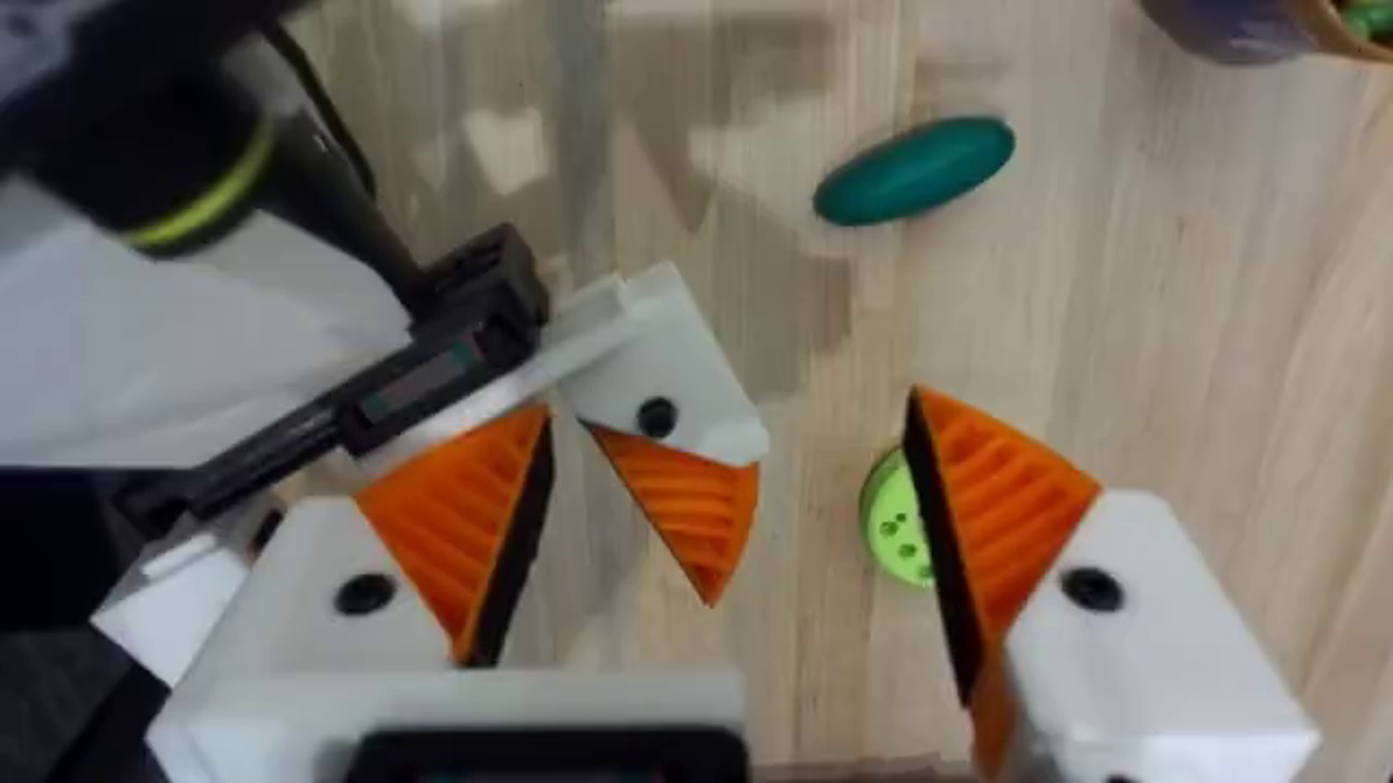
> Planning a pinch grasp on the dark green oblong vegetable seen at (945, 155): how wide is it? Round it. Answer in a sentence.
I'd say 3 centimetres.
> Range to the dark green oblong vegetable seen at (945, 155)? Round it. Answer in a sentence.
The depth is 34 centimetres.
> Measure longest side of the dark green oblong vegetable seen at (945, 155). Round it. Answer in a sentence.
I'd say 9 centimetres.
